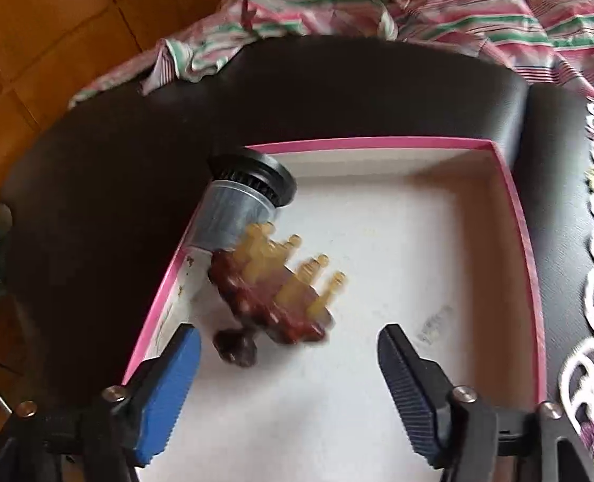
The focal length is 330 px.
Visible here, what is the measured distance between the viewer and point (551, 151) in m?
0.198

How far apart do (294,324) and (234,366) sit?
0.170ft

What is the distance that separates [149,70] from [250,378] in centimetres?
62.9

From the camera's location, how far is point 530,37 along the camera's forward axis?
0.333 metres

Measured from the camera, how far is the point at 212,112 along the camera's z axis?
1.134 feet

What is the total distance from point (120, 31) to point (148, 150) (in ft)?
2.348

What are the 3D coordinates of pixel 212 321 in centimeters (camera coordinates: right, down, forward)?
(-4.9, 4.7, 18.1)

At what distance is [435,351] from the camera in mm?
142

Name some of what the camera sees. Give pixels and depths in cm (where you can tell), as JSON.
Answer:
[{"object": "grey cylindrical canister", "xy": [237, 209], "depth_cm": 17.0}, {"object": "pink-rimmed tray", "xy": [521, 209]}]

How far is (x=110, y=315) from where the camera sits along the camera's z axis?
0.209m

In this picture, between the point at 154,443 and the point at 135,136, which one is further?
the point at 135,136

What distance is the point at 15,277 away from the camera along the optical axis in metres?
0.279

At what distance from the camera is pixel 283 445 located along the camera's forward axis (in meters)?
0.131

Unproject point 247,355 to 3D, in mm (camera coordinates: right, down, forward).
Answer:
(-24, 57, 153)

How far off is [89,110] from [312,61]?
463mm

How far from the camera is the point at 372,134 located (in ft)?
0.838

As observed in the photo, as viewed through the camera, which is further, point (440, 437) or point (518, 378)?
point (518, 378)

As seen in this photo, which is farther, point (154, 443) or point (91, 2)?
point (91, 2)
